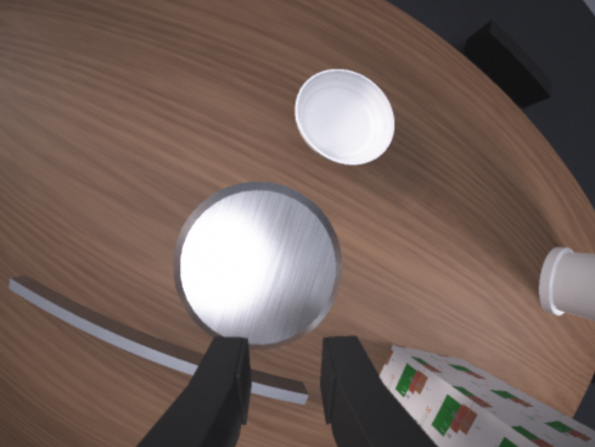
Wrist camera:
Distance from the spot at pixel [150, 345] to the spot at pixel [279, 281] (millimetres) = 151
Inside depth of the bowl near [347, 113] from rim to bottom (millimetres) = 19
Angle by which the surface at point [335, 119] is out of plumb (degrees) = 90
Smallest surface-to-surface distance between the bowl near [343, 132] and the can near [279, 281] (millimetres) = 53
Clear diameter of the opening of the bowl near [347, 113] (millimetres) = 78
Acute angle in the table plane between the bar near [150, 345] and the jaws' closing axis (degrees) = 20
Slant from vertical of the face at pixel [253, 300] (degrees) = 90
